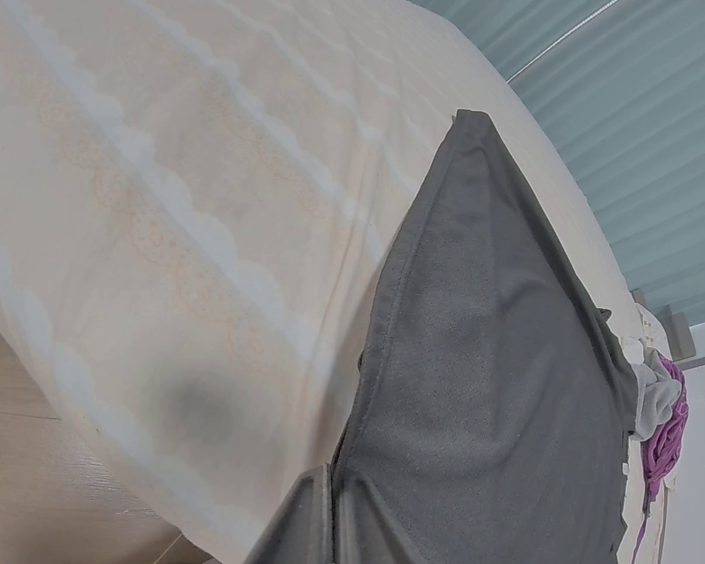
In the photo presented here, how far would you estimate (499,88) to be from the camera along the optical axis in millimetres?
755

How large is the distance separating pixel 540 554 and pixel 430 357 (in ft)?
0.633

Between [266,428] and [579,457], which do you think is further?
[579,457]

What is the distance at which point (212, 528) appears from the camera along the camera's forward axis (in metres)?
0.085

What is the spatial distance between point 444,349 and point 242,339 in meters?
0.105

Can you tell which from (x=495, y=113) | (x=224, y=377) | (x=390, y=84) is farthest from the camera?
(x=495, y=113)

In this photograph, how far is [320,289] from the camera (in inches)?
5.43

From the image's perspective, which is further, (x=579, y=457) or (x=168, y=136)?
(x=579, y=457)

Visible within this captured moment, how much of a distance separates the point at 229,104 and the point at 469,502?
0.838 ft

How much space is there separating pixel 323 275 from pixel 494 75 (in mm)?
1089

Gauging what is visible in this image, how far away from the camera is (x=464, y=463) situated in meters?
0.136

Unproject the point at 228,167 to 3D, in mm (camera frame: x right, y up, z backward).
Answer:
(-58, 55, -134)

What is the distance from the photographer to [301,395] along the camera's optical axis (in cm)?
11.5

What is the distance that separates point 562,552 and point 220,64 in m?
0.447

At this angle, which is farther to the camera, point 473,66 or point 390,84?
point 473,66

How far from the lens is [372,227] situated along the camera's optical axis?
0.574 feet

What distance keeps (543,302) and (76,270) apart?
34.6 centimetres

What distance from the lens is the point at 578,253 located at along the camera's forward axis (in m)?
0.519

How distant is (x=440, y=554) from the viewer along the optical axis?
0.368 feet

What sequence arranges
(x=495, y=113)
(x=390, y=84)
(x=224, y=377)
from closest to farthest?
1. (x=224, y=377)
2. (x=390, y=84)
3. (x=495, y=113)

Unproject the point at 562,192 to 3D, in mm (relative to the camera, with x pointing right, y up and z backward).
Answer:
(514, 230, -653)

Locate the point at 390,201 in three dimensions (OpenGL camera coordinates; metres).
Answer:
(0.024, 0.052, -0.195)

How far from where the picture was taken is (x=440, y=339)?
0.159 meters
